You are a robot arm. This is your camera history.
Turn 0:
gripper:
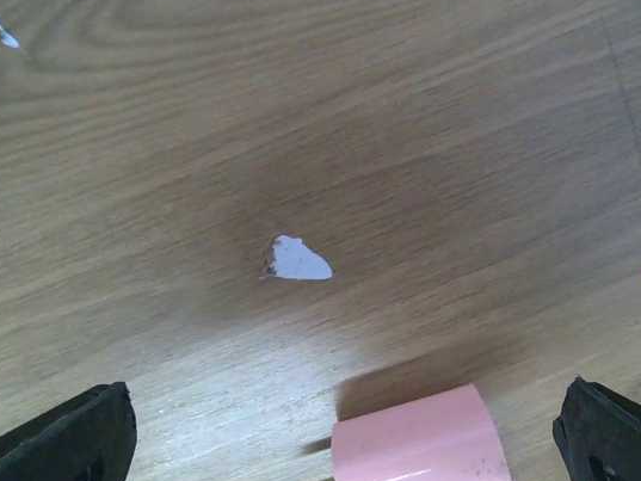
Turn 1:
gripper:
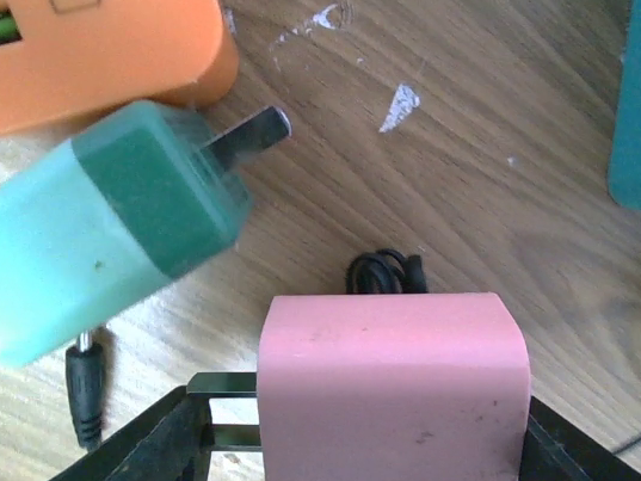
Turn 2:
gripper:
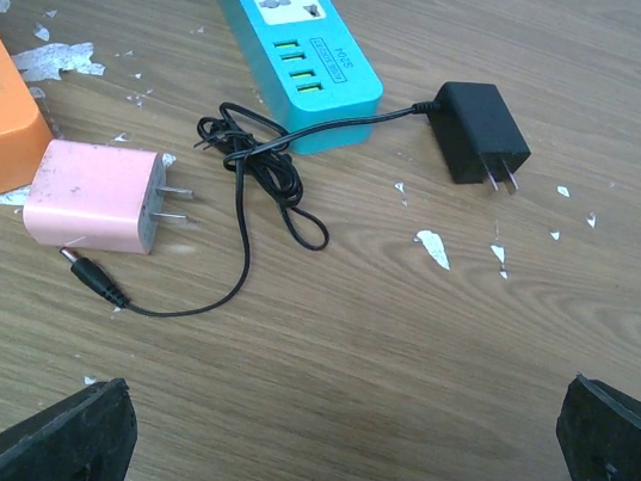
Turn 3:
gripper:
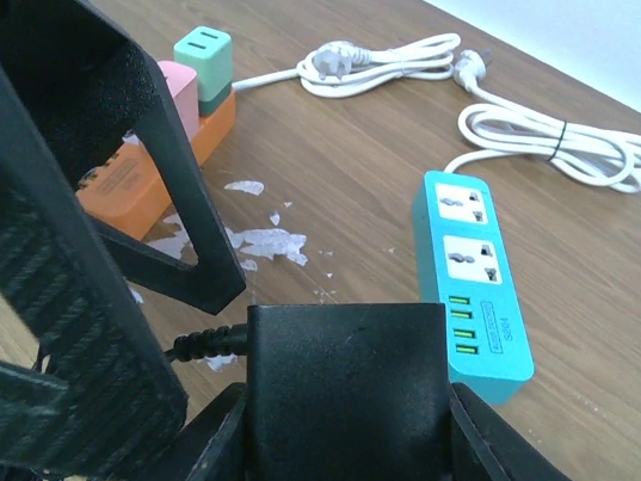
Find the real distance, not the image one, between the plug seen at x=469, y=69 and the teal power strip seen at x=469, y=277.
I'd say 28.0 cm.

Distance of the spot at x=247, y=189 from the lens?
Looks like 33.7 cm.

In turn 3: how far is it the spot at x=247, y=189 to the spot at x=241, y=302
About 9.6 cm.

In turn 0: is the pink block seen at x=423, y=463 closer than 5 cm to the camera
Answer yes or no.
No

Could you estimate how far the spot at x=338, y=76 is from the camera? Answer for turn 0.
It's roughly 12.5 cm from the lens.

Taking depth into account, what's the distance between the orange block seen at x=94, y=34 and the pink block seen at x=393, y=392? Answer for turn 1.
Approximately 7.2 cm.

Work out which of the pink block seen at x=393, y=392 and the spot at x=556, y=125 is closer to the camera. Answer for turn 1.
Closer: the pink block seen at x=393, y=392

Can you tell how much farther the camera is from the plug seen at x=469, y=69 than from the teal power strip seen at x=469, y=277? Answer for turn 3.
The plug seen at x=469, y=69 is 19.3 cm farther back.

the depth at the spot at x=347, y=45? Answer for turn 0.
The spot at x=347, y=45 sits about 12.3 cm away.

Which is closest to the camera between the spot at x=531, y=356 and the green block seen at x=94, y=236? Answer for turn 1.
I'd say the green block seen at x=94, y=236.

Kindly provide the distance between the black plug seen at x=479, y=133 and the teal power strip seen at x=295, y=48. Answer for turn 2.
Around 10.1 cm.

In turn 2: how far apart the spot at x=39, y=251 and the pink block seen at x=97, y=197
About 4.0 cm.

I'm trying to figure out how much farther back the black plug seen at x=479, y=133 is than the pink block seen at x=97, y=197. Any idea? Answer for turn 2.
Estimated 4.4 cm.

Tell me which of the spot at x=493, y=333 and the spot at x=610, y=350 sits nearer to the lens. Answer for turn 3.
Should be the spot at x=493, y=333.

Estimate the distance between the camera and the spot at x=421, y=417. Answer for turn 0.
Close to 12.3 cm.

